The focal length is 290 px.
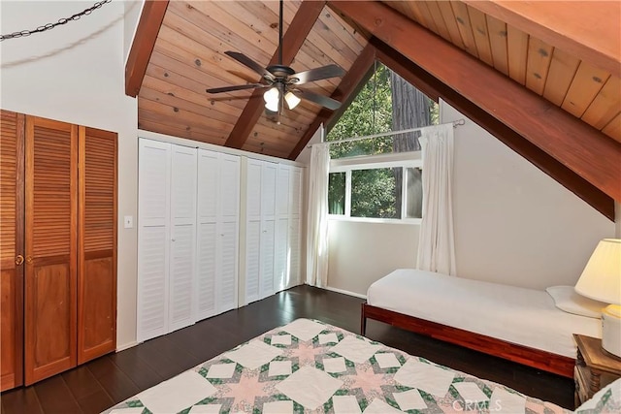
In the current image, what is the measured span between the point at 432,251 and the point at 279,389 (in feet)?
9.23

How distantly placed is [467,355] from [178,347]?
2.74 meters

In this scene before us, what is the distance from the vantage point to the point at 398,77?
399cm

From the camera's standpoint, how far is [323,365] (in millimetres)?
1493

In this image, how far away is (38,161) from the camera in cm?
212

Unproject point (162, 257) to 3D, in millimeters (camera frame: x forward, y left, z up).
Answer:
(3008, 1556, -531)

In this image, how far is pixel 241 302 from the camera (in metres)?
3.84

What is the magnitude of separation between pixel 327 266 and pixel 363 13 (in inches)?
134

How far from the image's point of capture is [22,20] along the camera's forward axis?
211 centimetres

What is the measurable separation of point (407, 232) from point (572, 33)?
11.2ft

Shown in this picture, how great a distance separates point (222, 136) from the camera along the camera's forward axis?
393 cm

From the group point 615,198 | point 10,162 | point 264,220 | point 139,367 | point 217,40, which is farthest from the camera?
point 264,220

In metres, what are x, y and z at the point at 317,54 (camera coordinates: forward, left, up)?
(3.60, -0.09, 1.91)

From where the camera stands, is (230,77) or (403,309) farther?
(230,77)

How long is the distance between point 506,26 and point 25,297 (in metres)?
3.45

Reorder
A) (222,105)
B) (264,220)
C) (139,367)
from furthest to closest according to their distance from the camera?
(264,220) → (222,105) → (139,367)

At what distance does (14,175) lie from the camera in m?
2.01

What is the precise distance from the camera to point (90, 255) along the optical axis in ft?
8.00

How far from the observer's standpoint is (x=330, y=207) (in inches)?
187

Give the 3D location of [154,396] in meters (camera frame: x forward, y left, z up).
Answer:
(1.22, 0.67, -0.81)

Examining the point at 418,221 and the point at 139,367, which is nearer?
the point at 139,367

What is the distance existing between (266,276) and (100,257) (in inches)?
85.8

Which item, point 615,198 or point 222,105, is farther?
point 222,105
